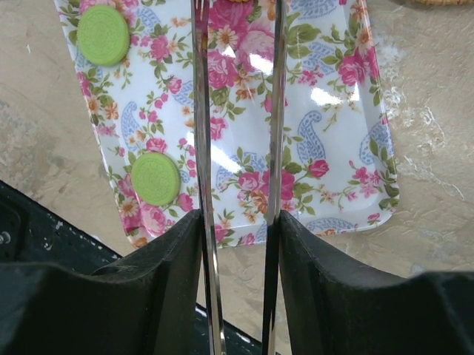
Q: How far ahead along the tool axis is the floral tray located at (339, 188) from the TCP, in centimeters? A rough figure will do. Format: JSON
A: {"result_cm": 4}
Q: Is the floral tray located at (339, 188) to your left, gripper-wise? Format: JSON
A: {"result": false}
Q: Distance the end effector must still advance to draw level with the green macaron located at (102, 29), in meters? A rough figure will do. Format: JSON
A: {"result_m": 0.15}
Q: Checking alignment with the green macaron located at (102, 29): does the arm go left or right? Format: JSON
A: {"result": "left"}
